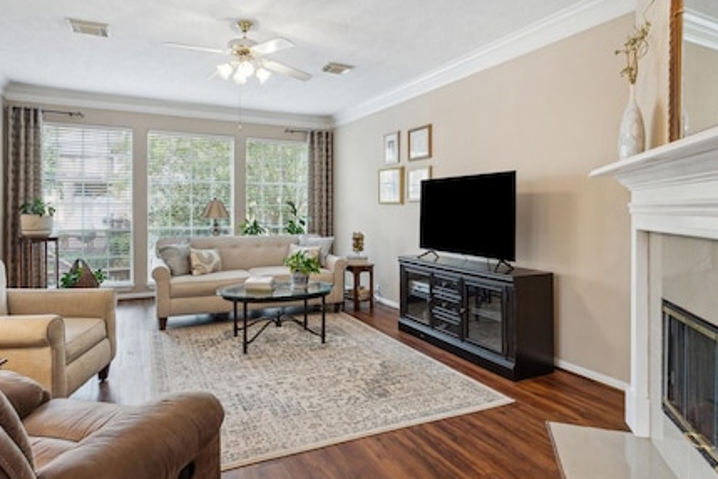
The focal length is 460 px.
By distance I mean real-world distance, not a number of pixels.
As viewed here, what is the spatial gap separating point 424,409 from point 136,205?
4.92 m

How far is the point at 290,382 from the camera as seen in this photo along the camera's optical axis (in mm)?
3170

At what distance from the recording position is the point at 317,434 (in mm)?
2489

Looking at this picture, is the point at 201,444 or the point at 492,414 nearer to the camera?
the point at 201,444

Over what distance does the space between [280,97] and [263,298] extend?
304cm

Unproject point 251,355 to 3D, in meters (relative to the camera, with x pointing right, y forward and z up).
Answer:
(-0.89, 3.72, -0.95)

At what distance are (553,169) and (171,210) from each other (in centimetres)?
495

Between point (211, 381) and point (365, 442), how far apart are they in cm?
131

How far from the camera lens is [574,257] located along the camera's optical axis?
3.44m

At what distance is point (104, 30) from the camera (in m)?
3.52

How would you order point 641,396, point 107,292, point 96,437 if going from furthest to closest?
point 107,292 > point 641,396 > point 96,437

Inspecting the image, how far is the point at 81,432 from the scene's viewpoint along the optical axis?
1489mm

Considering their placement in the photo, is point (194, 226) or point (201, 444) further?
point (194, 226)

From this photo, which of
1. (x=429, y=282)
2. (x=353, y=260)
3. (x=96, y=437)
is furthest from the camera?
(x=353, y=260)

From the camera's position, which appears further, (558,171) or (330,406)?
(558,171)

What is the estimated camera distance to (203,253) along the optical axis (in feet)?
16.8

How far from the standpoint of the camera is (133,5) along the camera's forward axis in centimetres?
311

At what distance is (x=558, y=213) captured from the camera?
11.7 ft

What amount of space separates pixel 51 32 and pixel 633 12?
4.35 m

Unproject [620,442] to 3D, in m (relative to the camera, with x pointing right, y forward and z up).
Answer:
(1.31, 2.41, -1.02)

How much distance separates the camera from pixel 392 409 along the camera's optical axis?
2822mm

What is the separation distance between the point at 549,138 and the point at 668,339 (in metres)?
1.83

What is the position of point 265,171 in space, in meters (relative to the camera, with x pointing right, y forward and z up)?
(-1.45, 6.84, 1.04)
